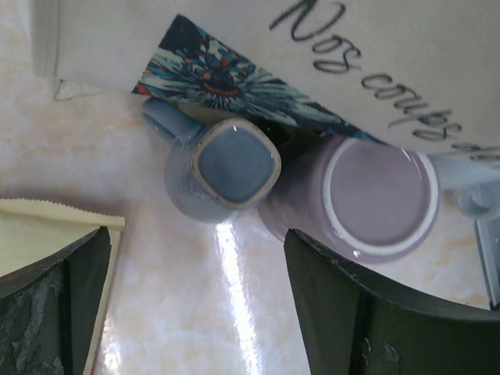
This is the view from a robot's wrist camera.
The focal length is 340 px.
Input: how far left or right do the fingers have to go to be in line with the mug seen at (465,176)
Use centimeters. Digits only. Positive means left.
Output: -18.3
Input: What is the remaining forward travel for the fingers to reach the mug seen at (465,176) in centimeters? Digits only.
Output: 7.5
